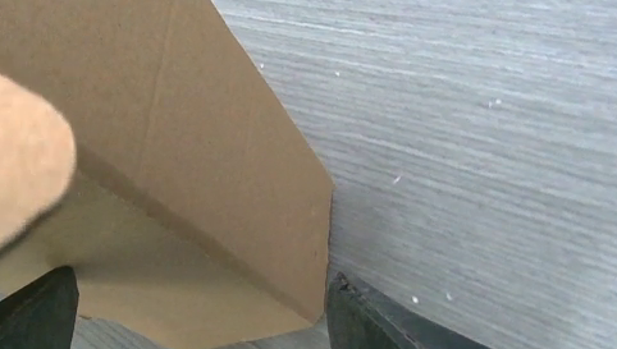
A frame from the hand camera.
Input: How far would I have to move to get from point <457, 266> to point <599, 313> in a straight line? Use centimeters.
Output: 4.5 cm.
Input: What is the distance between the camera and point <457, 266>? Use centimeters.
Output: 21.5 cm.
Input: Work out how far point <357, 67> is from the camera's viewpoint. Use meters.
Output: 0.273 m.
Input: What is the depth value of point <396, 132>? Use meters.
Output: 0.250 m.
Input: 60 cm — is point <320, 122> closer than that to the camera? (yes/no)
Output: Yes.
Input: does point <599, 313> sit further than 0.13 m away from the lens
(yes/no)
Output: Yes.
